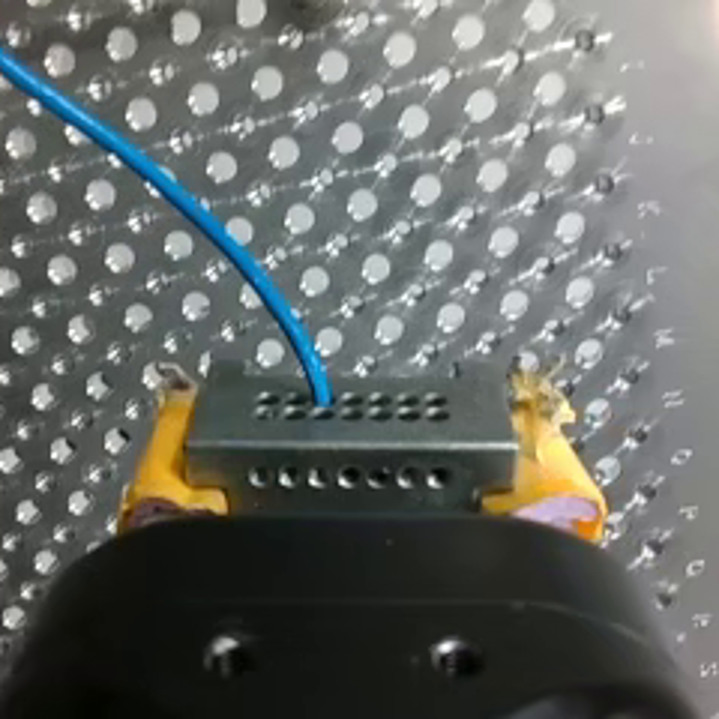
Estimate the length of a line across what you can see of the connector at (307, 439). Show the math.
Physical span ≈ 4.3 cm
Opposite edges: (190, 438), (516, 441)
Span in the image = √((516 - 190)² + (441 - 438)²) = 326 px
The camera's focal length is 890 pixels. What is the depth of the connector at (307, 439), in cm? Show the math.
Depth = focal length · physical span / span in the image = 890 · 4.3 / 326 = 11.7 cm
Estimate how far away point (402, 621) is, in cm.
7.6
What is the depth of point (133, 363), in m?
0.302
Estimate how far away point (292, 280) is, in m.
0.287
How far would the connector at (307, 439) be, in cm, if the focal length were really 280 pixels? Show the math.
Depth = focal length · physical span / span in the image = 280 · 4.3 / 326 = 3.7 cm
